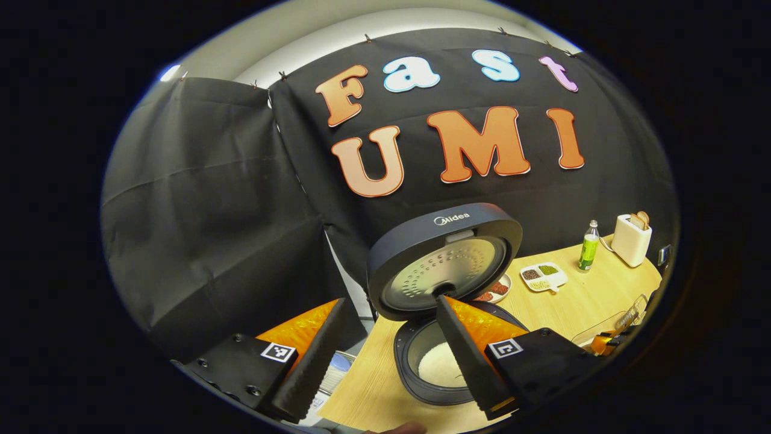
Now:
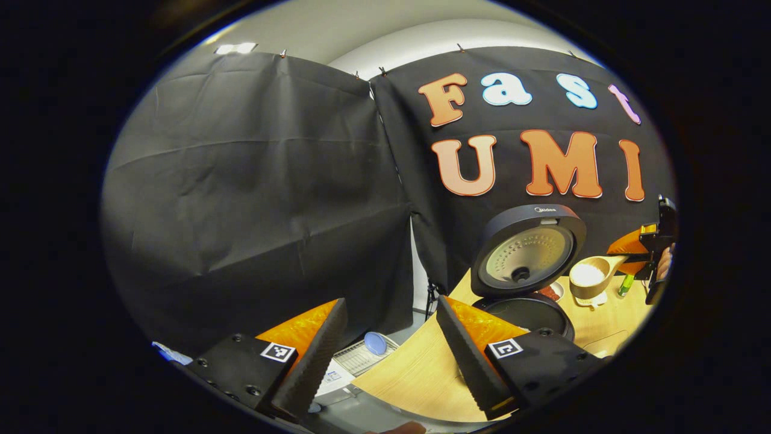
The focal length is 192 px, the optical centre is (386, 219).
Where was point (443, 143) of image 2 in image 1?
[343, 144]
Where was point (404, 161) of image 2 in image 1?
[305, 170]
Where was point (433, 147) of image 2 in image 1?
[333, 149]
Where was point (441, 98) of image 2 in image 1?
[339, 94]
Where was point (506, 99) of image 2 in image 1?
[410, 84]
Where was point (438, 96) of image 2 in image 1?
[335, 93]
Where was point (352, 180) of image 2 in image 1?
[247, 204]
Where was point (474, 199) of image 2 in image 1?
[387, 198]
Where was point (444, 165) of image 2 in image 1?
[347, 167]
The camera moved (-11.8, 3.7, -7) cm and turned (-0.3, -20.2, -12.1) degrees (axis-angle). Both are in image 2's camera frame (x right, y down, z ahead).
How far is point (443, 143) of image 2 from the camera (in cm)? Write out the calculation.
Match in image 1: (343, 144)
Lens distortion: too large to triangulate
Estimated depth ≈ 87.0 cm
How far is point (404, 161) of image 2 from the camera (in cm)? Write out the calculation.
Match in image 1: (305, 170)
Lens distortion: too large to triangulate
Estimated depth ≈ 104.1 cm
